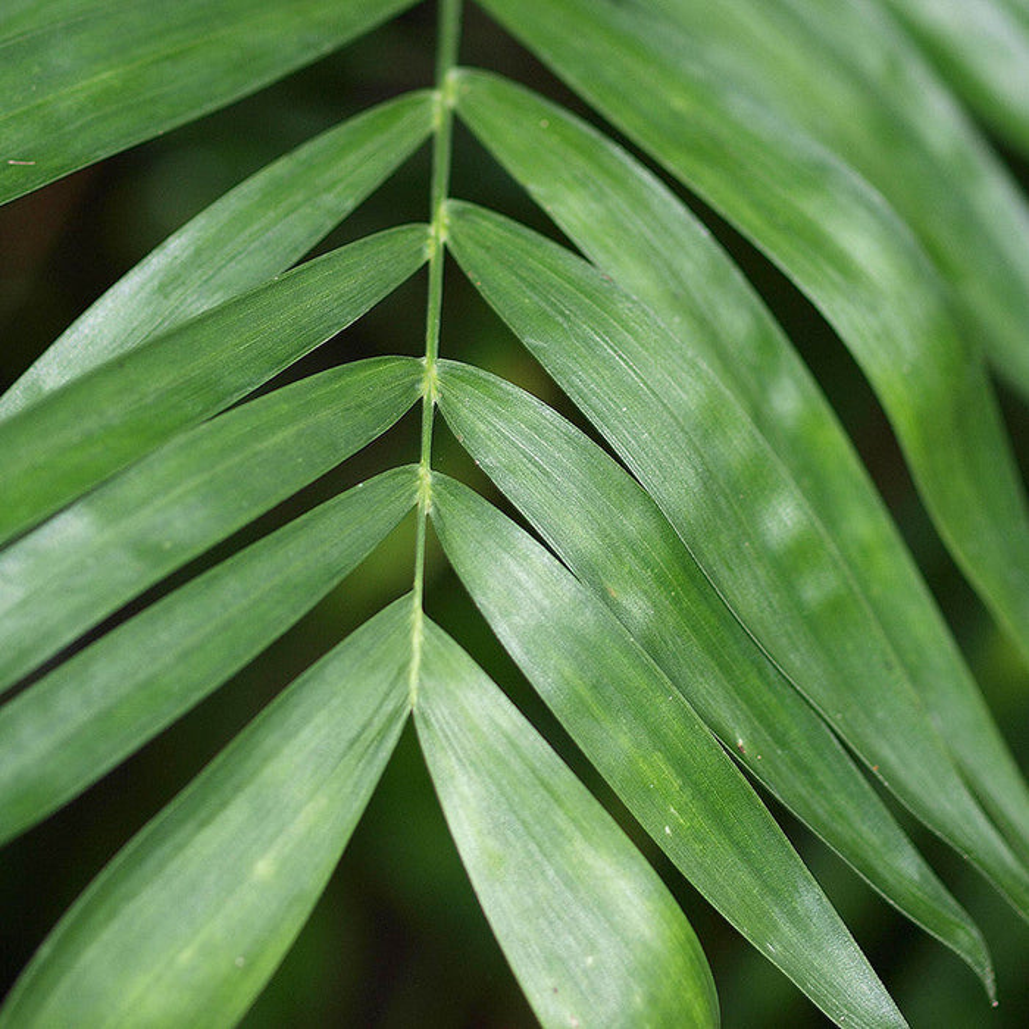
Give an estimate of the distance between the point at <651, 249> and the green leaflet @ <691, 637>.
84 millimeters
What is the distance between the camera and the green leaflet @ <691, 637>?
262 millimeters
depth of the point at <651, 249>
308 millimeters
